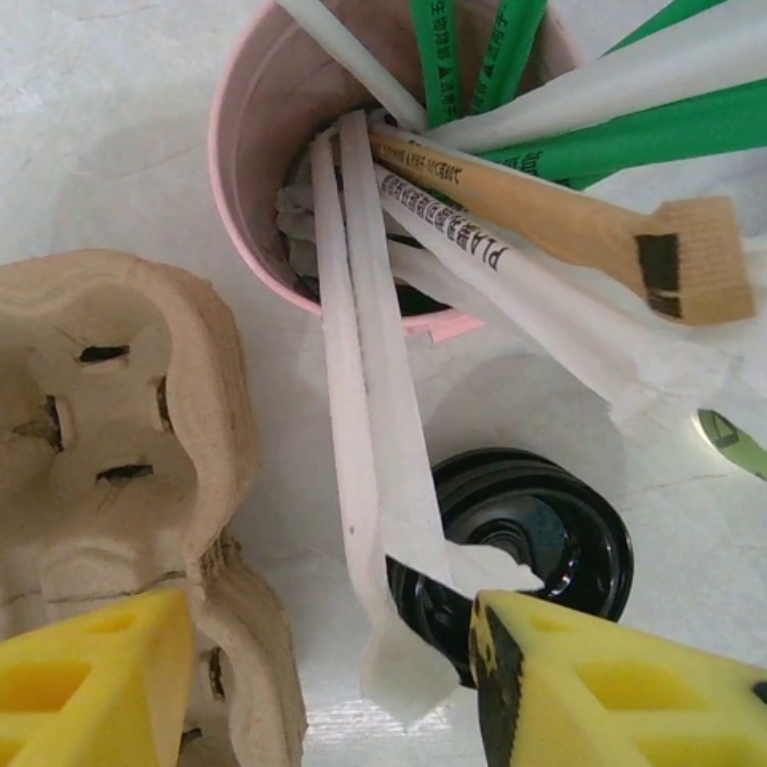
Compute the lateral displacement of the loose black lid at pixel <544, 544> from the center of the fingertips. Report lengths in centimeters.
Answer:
8.7 to the right
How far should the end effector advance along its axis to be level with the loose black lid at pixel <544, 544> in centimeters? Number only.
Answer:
12.9
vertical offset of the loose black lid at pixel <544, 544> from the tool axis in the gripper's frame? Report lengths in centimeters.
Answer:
9.5 down
